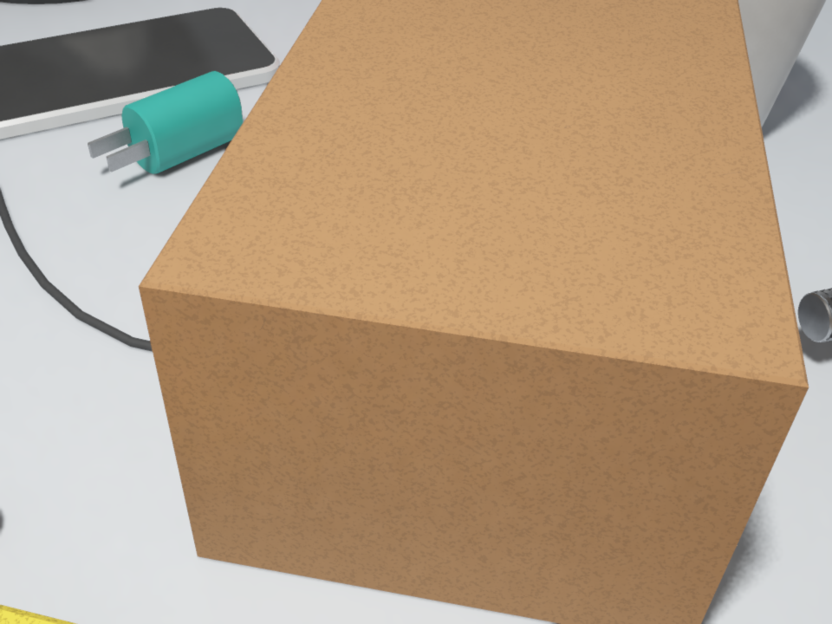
nearer of the point at <681, 92> and the plug located at <174, 125>: point at <681, 92>
the point at <101, 509> depth estimate (cm): 24.5
the point at <263, 428> distance to camera (cm): 19.6
the point at <681, 92>–the plug located at <174, 125> distance (cm): 19.6
the point at <445, 512> distance from viewpoint (cm): 20.3
the point at <808, 361> z-depth (cm): 29.6
spatial distance the point at <263, 428> to the point at <164, 146> (cm): 18.8
est. distance the point at <180, 54> to the point at <808, 361> (cm): 29.5
